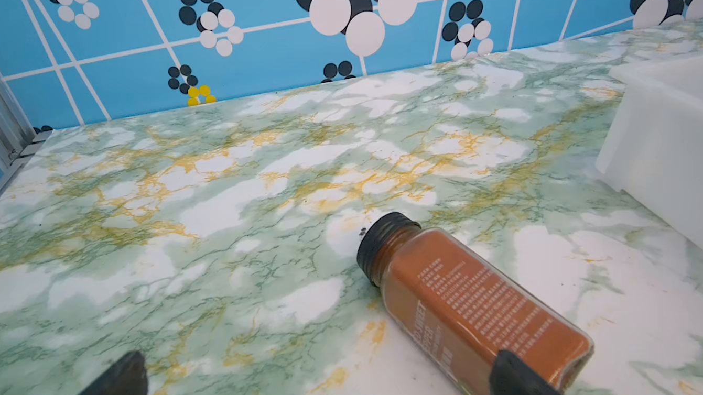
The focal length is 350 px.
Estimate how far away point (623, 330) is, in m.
0.188
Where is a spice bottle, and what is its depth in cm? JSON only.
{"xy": [456, 303], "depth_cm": 16.2}
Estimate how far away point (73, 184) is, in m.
0.341
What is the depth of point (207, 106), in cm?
44.1
